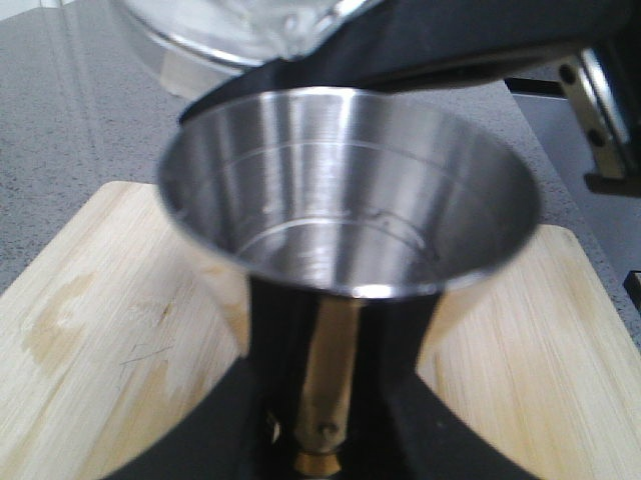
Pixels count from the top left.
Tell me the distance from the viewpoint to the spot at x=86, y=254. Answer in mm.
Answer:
243 mm
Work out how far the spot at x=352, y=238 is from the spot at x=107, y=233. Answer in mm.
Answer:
203 mm
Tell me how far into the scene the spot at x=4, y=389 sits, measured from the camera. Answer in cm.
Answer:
17.9 cm
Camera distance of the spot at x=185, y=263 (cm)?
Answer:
24.2 cm
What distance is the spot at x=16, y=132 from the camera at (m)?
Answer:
0.383 m
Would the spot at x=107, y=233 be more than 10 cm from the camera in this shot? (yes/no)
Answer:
yes
